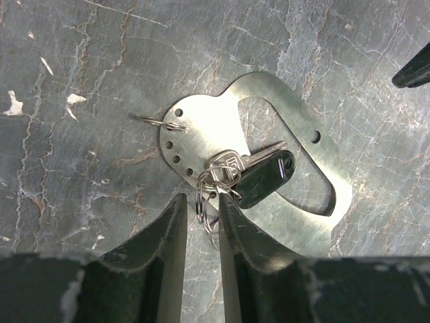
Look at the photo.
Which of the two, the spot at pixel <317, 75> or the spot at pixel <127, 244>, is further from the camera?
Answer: The spot at pixel <317, 75> is the farther one.
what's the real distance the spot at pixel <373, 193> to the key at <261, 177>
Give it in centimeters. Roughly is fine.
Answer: They're about 11cm apart.
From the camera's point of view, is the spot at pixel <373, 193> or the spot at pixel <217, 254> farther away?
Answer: I think the spot at pixel <373, 193>.
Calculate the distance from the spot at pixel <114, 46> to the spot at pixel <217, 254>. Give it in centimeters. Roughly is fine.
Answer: roughly 13cm
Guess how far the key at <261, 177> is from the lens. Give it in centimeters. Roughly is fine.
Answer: I'd say 17cm.
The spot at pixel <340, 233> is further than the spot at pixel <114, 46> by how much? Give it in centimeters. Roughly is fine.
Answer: Around 8cm deeper.
